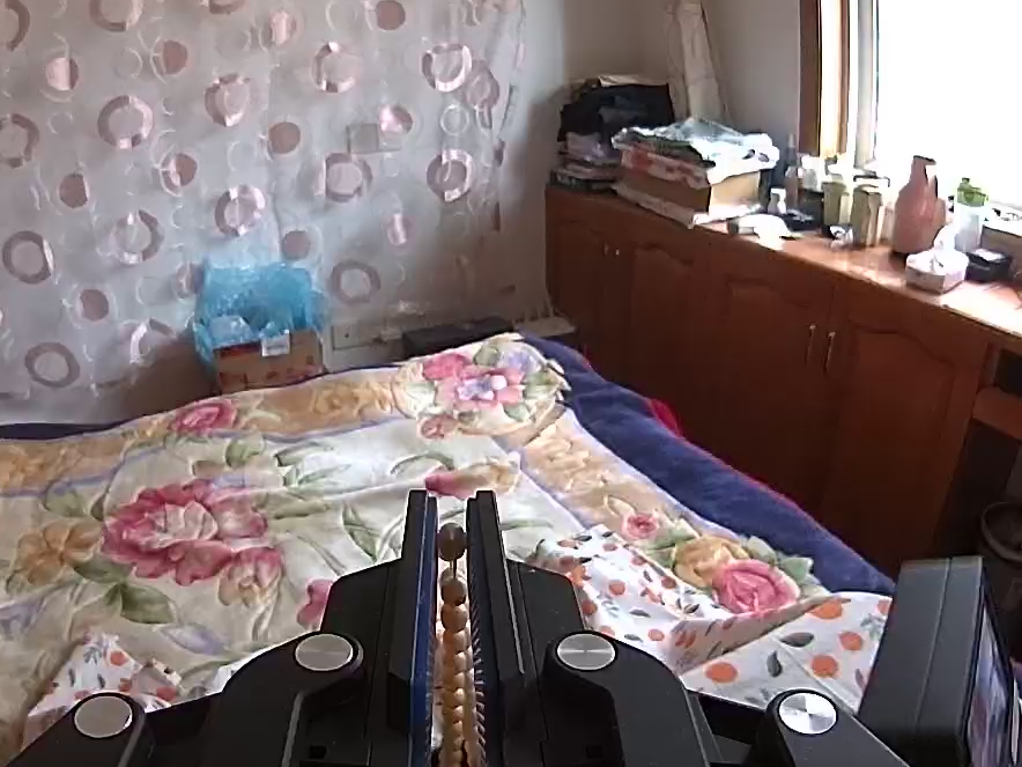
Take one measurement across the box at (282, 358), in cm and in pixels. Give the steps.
Actual size ~ 29.8 cm
Edge pixels: (215, 373), (323, 350)
Size in pixels = sqrt((323 - 215)**2 + (373 - 350)**2) = 110 px
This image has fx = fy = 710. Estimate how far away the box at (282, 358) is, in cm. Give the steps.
Depth = focal length * actual size / size in pixels = 710 * 29.8 / 110 = 192.3 cm
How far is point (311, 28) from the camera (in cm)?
185.1
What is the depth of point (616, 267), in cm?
207.8
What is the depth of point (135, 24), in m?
1.642
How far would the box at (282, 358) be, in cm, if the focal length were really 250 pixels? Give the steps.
Depth = focal length * actual size / size in pixels = 250 * 29.8 / 110 = 67.7 cm
